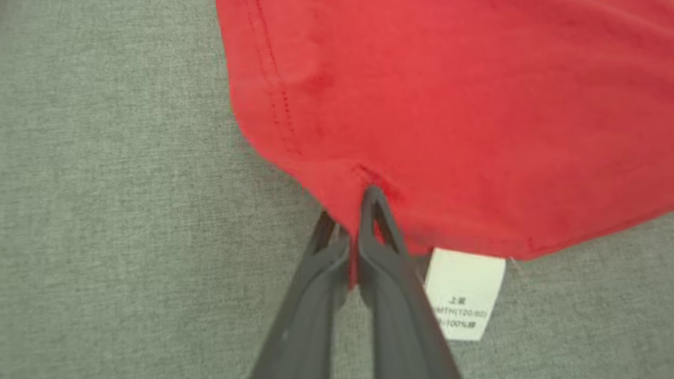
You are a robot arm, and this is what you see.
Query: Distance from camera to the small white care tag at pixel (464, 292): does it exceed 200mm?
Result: No.
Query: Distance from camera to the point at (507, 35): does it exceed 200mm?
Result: No.
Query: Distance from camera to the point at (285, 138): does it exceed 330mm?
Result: No.
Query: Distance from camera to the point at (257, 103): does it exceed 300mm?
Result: No.
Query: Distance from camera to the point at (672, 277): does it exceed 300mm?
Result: No.
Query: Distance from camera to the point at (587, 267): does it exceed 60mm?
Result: Yes.
